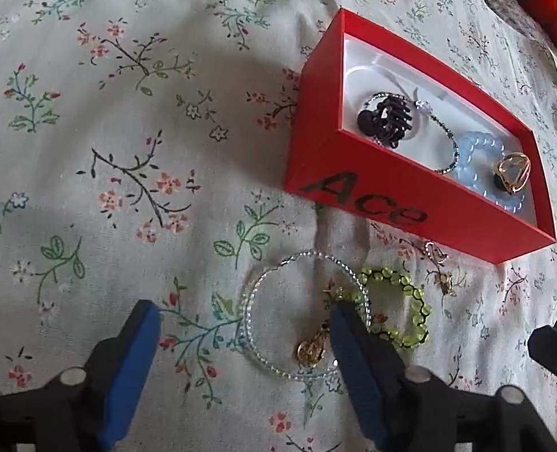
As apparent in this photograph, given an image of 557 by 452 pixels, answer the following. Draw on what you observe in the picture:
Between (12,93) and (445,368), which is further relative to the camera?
(445,368)

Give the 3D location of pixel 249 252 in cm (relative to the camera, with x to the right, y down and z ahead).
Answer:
(-1.3, 1.2, 16.4)

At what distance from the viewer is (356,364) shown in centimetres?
9.1

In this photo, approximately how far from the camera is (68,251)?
0.13 meters

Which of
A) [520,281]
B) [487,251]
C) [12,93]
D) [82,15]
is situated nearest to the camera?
[12,93]

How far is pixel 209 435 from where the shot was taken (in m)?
0.13

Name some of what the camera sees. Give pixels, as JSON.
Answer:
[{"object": "clear bead bracelet", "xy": [303, 313]}]

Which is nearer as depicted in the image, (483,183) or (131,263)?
(131,263)

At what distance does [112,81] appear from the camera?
0.536 feet

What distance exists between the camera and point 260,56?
0.672 feet

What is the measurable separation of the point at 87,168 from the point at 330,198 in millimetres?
120

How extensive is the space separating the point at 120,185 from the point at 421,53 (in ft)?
0.60

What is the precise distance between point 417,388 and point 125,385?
72mm

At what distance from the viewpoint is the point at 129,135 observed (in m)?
0.15

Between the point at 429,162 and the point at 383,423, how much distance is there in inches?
5.74

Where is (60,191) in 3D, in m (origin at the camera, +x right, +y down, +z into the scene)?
(-0.096, -0.015, 0.133)

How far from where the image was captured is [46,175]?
133 mm

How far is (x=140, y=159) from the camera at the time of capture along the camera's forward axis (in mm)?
155
